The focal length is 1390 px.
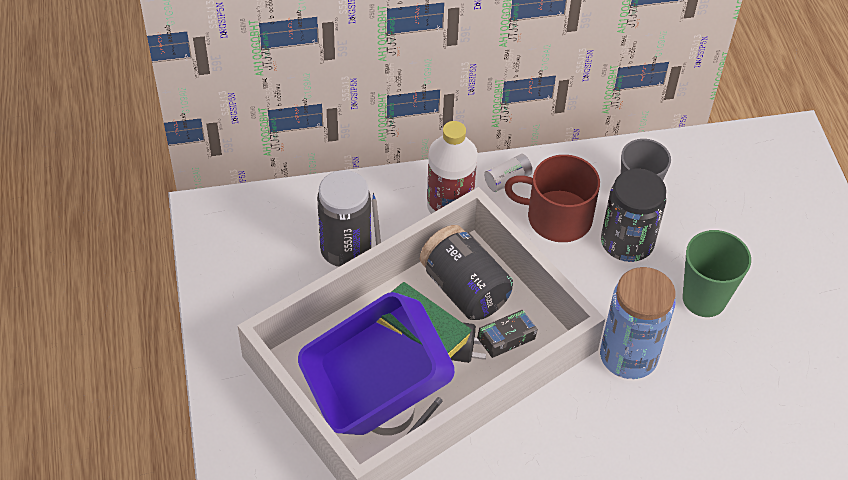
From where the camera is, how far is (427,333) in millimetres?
1660

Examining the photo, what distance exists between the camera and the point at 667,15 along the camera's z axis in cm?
231.4

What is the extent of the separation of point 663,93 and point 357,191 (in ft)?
2.891

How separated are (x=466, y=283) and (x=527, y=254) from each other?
9.5 cm

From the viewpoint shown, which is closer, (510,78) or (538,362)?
(538,362)

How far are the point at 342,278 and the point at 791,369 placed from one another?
0.592 m

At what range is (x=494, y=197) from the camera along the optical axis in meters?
1.954

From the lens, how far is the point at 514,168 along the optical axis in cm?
194.5

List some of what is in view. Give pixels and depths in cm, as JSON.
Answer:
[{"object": "cup", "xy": [715, 264], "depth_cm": 184.5}, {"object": "bottle", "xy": [450, 167], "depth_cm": 183.6}]

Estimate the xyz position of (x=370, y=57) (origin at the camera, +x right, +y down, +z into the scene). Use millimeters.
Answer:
(-87, -297, 2265)

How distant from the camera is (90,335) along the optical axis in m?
2.594

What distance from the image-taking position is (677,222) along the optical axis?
1.935 meters

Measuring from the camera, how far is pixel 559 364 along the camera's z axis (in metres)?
1.757

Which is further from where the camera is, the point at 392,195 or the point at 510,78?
the point at 510,78

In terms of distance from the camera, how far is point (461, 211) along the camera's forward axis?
6.092 ft

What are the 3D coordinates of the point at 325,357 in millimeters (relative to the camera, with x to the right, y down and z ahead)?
(-124, 147, 1744)

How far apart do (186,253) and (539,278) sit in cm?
47.9

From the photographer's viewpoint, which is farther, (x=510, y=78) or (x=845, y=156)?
(x=845, y=156)
